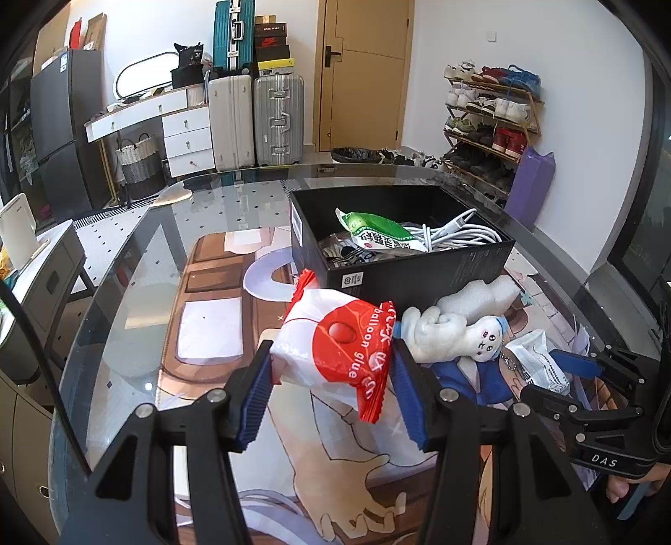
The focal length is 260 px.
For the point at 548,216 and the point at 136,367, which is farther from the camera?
the point at 548,216

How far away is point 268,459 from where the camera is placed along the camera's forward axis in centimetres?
12.3

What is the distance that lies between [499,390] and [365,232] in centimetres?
16.5

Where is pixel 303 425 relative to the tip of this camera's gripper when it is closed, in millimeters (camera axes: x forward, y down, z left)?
(12, 57, 19)

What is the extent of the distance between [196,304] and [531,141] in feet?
5.810

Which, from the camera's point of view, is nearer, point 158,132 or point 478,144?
point 478,144

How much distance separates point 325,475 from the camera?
118mm

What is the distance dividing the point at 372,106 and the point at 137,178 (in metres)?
2.146

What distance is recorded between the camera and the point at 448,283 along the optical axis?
0.187 metres

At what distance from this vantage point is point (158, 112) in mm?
1149

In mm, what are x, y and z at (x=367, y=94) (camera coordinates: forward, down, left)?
(1967, -1742, -312)

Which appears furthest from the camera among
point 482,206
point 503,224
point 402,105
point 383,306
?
point 402,105

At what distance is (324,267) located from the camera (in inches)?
5.68

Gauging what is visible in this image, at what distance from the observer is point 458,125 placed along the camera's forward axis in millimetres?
1383

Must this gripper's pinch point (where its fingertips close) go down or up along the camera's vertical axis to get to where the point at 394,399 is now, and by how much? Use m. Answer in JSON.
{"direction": "down", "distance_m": 0.047}

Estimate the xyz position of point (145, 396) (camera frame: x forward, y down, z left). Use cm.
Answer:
(13.8, 8.7, 14.0)

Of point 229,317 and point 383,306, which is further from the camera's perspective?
point 229,317

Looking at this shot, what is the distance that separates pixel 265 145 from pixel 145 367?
1.801m

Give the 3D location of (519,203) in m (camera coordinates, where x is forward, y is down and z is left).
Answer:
(1.132, -0.421, -1.041)

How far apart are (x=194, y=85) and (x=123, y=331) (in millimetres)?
1815

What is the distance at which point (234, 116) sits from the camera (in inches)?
54.64

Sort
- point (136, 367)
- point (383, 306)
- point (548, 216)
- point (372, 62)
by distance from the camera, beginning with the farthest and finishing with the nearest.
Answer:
point (372, 62) → point (548, 216) → point (136, 367) → point (383, 306)

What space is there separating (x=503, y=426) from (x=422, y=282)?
123 millimetres

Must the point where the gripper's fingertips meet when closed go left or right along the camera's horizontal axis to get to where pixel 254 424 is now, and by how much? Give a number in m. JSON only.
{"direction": "left", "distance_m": 0.028}

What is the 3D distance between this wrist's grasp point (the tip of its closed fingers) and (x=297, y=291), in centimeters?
3.4

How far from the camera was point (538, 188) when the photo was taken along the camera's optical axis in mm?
1036

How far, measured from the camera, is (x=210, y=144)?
147.2 cm
